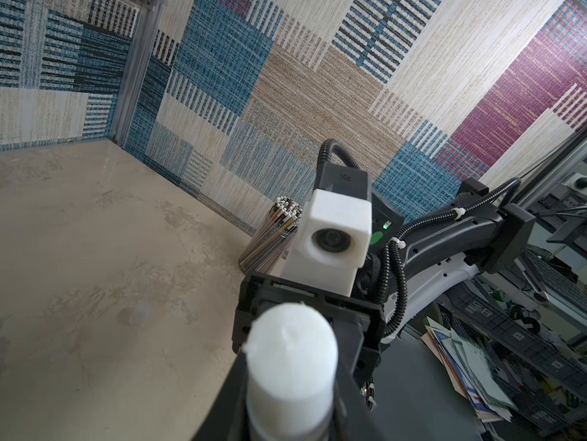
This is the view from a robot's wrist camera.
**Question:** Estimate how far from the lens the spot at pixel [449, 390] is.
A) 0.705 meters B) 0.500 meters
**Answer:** A) 0.705 meters

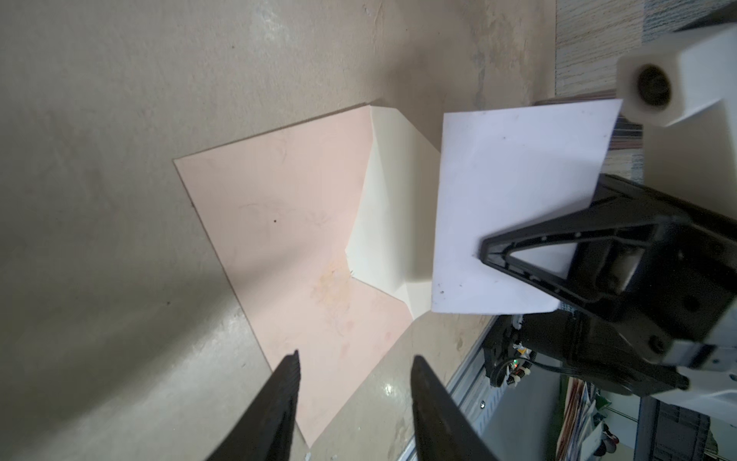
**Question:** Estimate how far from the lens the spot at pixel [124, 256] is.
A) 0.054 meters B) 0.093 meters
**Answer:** B) 0.093 meters

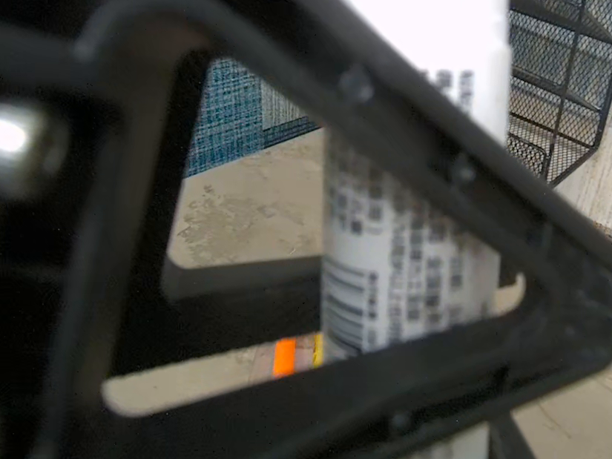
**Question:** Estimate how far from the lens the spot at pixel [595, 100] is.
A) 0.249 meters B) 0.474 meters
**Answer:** B) 0.474 meters

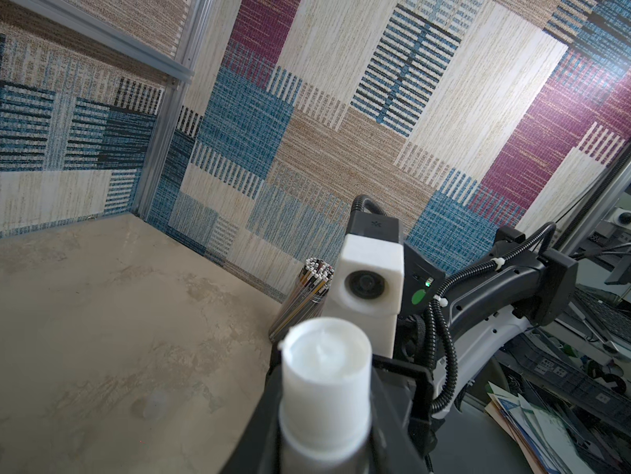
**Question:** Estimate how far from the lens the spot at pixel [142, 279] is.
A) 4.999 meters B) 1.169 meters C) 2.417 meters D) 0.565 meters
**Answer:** D) 0.565 meters

